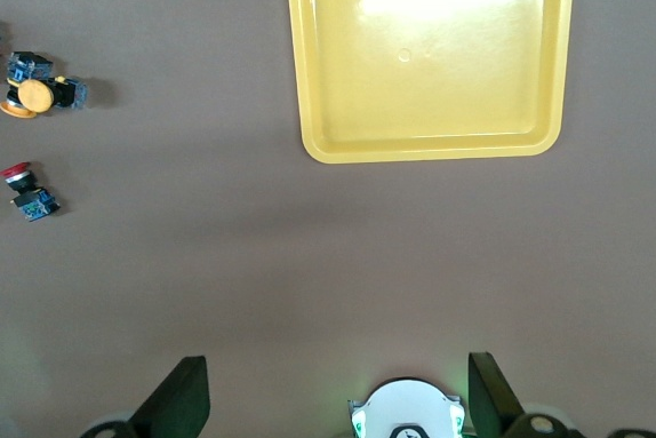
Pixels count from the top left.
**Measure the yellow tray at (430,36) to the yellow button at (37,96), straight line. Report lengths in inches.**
18.9 inches.

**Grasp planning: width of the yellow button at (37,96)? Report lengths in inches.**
1.5 inches.

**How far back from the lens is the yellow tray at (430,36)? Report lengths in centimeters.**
55.7 centimeters.

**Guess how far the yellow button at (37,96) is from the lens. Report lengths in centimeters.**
52.1 centimeters.

